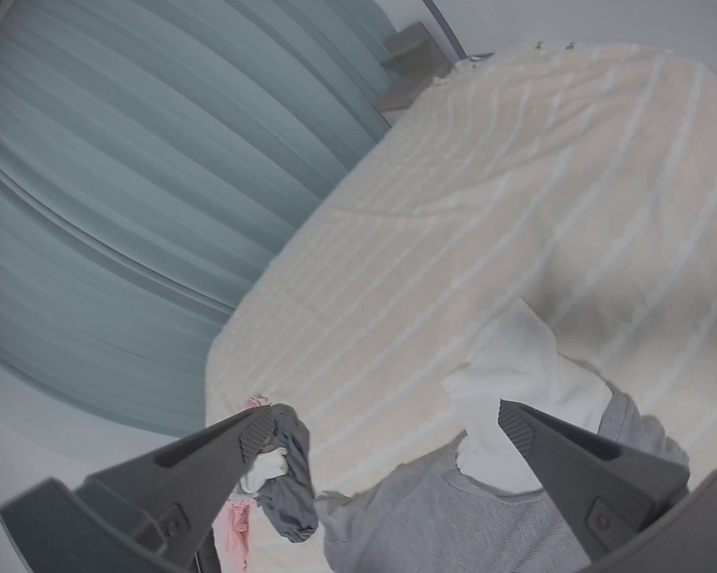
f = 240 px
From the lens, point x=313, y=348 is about 23.5 inches away.
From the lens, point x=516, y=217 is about 13.6 inches away.
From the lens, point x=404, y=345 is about 16.3 inches away.
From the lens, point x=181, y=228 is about 40.4 inches away.
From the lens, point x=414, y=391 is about 14.2 inches away.
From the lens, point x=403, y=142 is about 29.7 inches away.
